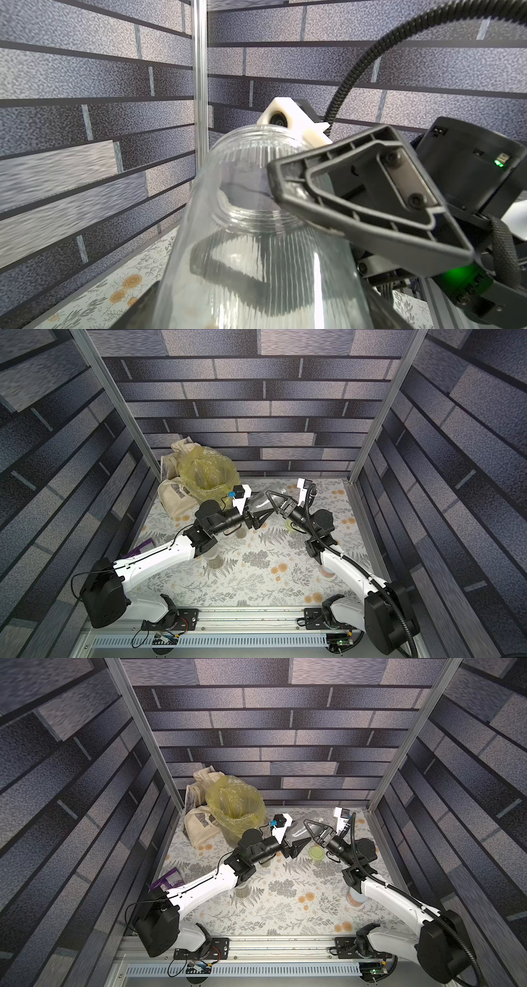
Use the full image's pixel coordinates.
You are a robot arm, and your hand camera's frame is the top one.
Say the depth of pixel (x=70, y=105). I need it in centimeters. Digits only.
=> 42.2
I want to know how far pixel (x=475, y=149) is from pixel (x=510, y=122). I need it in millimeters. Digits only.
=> 462
